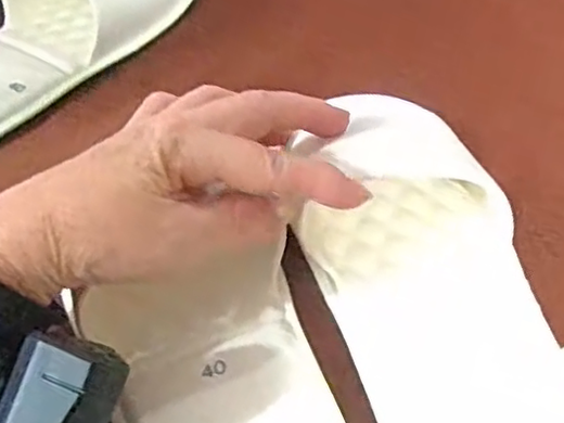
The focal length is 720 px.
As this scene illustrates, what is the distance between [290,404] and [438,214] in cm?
12.7

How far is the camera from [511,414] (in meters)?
0.28

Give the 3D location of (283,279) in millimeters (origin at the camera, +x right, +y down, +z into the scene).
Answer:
(1, 31, 328)

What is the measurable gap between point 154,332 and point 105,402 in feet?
0.22

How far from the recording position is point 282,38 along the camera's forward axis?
489 millimetres

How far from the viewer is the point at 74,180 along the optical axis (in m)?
0.26

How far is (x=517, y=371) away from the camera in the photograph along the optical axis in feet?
0.96

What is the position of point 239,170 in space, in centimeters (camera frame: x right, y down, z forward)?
(-1.7, -1.6, 28.1)

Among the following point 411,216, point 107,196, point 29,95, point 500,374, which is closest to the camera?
point 107,196

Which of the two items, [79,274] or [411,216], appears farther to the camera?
[411,216]

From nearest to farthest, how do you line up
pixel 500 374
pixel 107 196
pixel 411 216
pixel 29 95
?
pixel 107 196 < pixel 500 374 < pixel 411 216 < pixel 29 95

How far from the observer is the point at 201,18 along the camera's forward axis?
50.5cm

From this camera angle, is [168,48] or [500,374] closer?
[500,374]

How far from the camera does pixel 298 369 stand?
29.0cm

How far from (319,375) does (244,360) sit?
0.03 meters

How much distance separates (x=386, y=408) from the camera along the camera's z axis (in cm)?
28.2

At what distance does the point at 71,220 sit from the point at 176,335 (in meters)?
0.08

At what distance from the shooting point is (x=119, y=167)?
0.871 ft

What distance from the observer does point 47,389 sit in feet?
0.79

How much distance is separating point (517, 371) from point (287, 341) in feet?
0.31

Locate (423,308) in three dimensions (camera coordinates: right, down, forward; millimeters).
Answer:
(62, 43, 314)

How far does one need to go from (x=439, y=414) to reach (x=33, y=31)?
359mm

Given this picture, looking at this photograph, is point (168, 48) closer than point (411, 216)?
No
